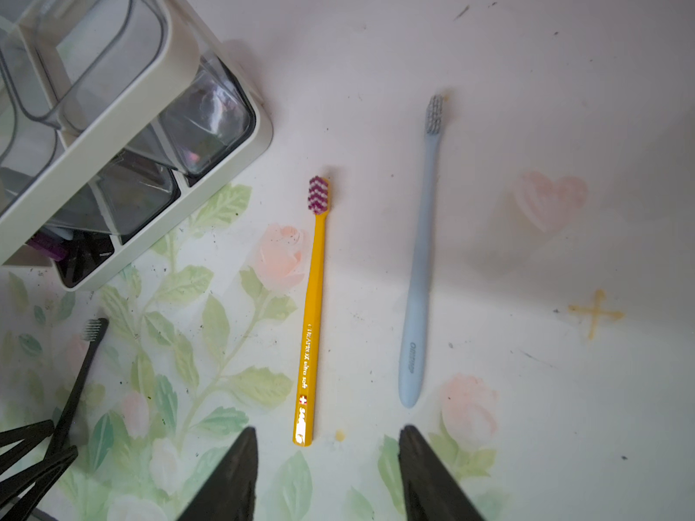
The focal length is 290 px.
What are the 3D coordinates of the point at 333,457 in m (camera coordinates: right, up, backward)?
(-0.011, -0.133, -0.206)

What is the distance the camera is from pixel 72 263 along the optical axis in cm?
24.3

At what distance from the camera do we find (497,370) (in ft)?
0.615

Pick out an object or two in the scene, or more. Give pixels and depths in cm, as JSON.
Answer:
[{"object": "pale blue toothbrush", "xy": [417, 289], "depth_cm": 19.6}, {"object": "yellow toothbrush", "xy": [311, 311], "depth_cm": 20.7}]

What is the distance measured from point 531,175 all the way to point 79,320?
39.0 centimetres

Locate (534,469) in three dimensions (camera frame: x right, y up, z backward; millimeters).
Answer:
(113, -119, -181)

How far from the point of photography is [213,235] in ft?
0.766

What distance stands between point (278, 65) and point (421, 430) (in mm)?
268

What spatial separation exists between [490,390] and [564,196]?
119 mm

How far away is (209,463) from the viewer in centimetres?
22.7

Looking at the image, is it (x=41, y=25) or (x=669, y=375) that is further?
(x=669, y=375)

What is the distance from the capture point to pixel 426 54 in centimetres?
20.4

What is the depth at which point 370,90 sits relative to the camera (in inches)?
8.29

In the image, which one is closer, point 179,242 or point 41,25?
point 41,25

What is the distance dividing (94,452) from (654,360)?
1.419 ft

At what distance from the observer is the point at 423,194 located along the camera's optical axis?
200mm

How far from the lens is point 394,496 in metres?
0.197

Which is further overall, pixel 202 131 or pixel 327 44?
pixel 327 44
